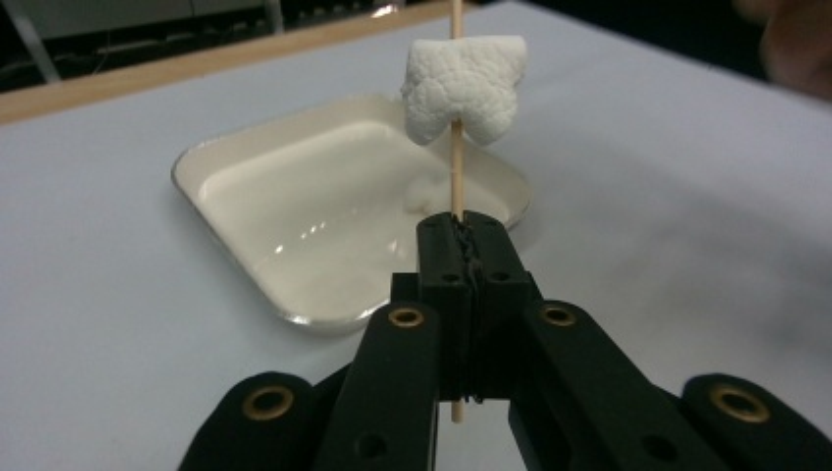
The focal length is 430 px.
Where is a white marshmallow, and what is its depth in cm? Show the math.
Position in the image: (466, 71)
Endpoints: (464, 38), (464, 124)
Apparent span = 124 − 38 = 86 px
Physical span ≈ 2.2 cm
Distance from the camera = focal length × physical span / apparent span = 430 × 2.2 / 86 = 11.0 cm
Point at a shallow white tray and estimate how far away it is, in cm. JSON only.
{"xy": [295, 185], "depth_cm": 24.4}
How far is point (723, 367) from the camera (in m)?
0.180
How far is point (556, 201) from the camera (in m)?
0.253
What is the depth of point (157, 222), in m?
0.218
